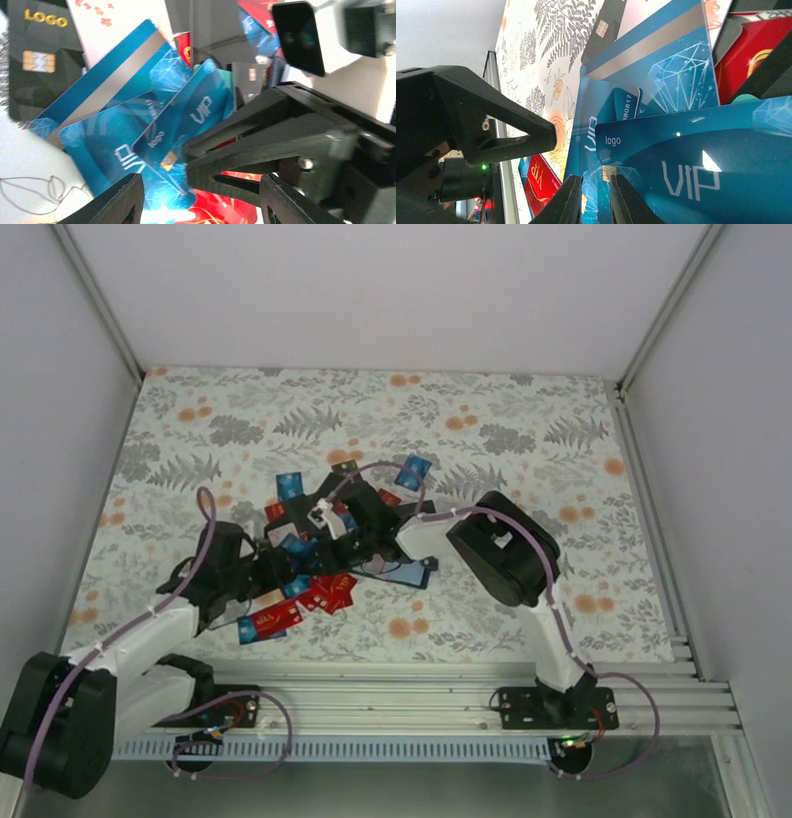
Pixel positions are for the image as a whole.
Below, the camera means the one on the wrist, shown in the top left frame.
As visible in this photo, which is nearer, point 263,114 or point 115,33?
point 115,33

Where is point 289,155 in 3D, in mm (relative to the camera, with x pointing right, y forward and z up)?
(47, 104, -23)

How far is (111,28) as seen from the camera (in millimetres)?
110

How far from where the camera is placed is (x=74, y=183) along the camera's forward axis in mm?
99

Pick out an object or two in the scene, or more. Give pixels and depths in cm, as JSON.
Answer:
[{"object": "black card", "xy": [37, 47], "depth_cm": 9.1}]

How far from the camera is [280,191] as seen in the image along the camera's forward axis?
0.072 metres

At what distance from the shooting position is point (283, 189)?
0.073 m

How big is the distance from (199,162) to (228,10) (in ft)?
0.437

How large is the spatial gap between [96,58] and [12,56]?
3.3 centimetres

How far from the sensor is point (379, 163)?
9.5 centimetres

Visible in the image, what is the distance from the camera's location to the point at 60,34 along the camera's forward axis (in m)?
0.096

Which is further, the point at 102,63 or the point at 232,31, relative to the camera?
the point at 232,31

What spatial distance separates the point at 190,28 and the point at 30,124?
0.365 ft

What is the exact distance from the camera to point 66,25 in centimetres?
9.8

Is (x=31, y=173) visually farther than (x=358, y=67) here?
No

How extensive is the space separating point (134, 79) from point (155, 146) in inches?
1.64

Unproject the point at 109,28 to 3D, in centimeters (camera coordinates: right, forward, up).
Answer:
(-4.9, 11.0, 4.5)

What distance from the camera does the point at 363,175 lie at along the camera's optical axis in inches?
3.85
